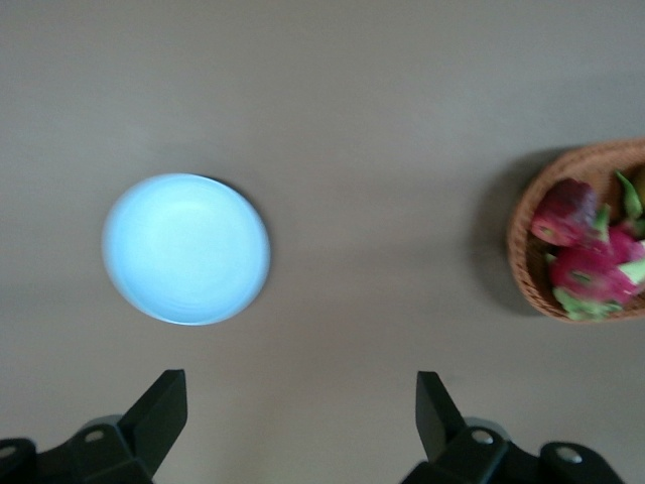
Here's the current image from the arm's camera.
depth of the surface at 516,114	0.528m.
distance to the surface at 554,379 minus distance to the surface at 522,153	0.084m.
the surface at 591,204 depth estimate	0.466m.
farthest of the surface at 55,291 and the surface at 574,336	The surface at 574,336.
